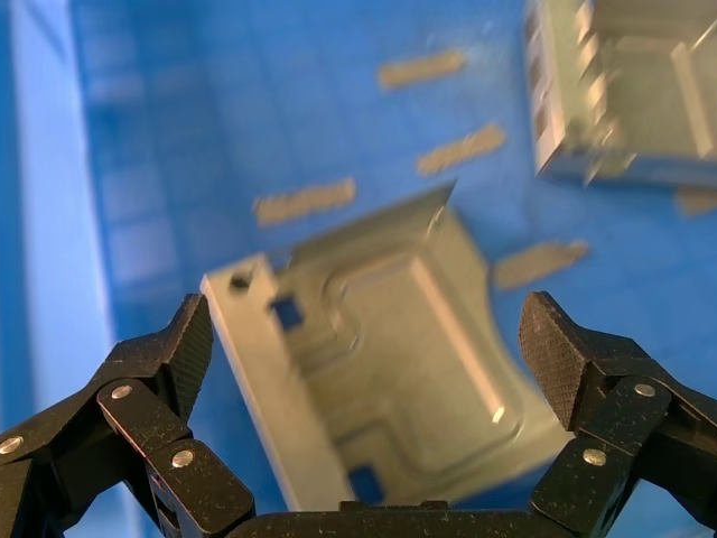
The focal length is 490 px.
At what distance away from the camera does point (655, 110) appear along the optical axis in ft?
0.778

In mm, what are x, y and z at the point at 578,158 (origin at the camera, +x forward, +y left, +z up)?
(211, -92, 47)

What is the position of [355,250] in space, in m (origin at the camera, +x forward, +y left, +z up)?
(0.199, 0.002, 0.007)

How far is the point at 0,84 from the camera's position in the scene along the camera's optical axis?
0.572 ft

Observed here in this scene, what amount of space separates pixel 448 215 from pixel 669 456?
12.4 centimetres

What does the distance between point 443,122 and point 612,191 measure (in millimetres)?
81

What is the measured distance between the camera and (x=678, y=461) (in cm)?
10.3

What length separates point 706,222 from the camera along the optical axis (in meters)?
0.221

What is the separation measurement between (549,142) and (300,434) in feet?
0.519

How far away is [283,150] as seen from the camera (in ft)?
0.730

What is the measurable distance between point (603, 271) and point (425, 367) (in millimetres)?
87

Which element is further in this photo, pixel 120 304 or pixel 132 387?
pixel 120 304

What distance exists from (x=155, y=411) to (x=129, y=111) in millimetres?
182

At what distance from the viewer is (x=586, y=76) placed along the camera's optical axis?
217 millimetres

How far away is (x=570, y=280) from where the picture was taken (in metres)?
0.205

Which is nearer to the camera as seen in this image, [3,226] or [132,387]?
[132,387]

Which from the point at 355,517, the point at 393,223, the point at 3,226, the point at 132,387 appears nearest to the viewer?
the point at 355,517

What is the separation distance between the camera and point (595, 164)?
8.37 inches

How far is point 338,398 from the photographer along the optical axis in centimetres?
18.0

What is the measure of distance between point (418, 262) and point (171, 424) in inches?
5.05

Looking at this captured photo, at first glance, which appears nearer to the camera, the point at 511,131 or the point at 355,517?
the point at 355,517

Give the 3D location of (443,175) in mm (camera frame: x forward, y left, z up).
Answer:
(221, -37, 42)

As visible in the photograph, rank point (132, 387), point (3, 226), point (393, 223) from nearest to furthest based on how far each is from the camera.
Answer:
point (132, 387) < point (3, 226) < point (393, 223)
